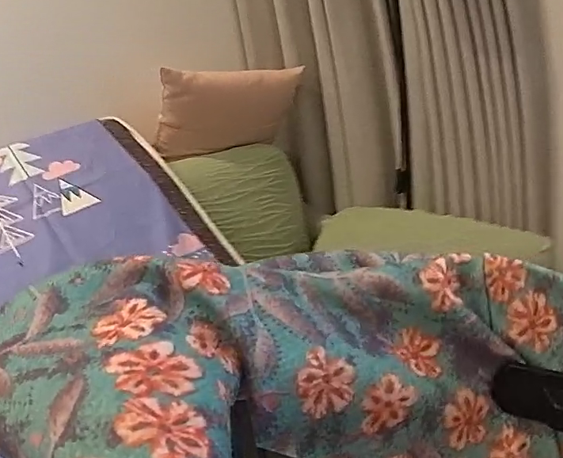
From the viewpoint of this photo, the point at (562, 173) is 896 mm away.
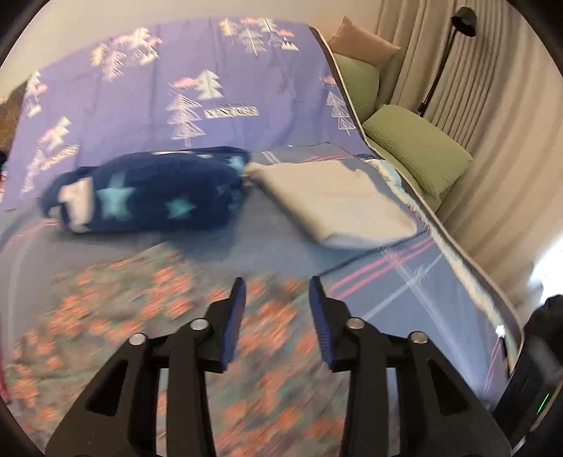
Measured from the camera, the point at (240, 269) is 239 mm away.
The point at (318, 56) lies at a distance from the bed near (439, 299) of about 1040 mm.
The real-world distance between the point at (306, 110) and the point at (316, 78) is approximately 215 mm.
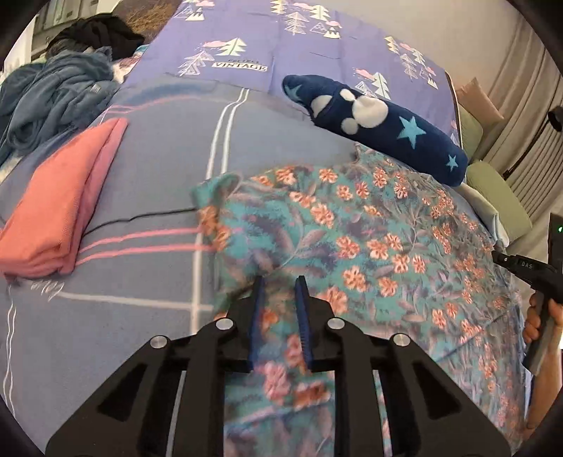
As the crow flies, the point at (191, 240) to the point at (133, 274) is 47 mm.
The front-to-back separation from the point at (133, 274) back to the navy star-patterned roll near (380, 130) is 182 mm.
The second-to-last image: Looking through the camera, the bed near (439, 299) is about 277 mm away.
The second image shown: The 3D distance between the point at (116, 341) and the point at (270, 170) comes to 354 mm.
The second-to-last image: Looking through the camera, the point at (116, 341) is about 146 mm away.
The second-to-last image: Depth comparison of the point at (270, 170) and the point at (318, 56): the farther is the point at (318, 56).
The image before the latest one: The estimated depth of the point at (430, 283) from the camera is 298 mm.
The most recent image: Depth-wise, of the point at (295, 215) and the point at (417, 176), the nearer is the point at (295, 215).
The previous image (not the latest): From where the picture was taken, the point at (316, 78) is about 748 mm away.
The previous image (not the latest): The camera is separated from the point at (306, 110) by 709 mm.
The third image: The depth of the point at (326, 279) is 129 mm.
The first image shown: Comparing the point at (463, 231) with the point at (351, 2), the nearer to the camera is the point at (463, 231).
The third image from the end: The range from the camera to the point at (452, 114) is 1017 mm.
